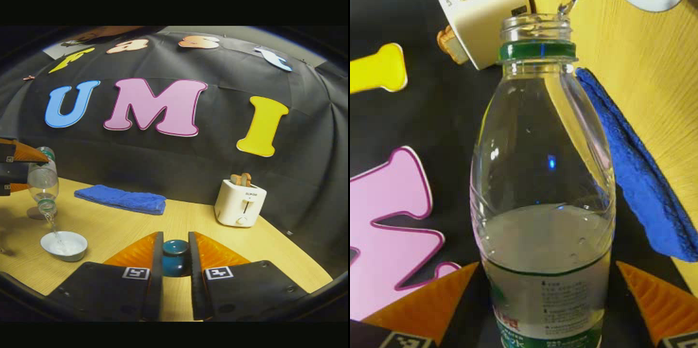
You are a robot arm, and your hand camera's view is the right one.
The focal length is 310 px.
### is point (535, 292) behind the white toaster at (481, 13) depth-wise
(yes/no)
No.

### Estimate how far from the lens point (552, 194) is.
10 centimeters.

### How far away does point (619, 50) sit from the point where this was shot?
26 centimeters.

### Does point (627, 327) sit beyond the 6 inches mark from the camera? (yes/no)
No.

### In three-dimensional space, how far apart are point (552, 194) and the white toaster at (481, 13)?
47 centimeters.

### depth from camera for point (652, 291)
11 centimeters.

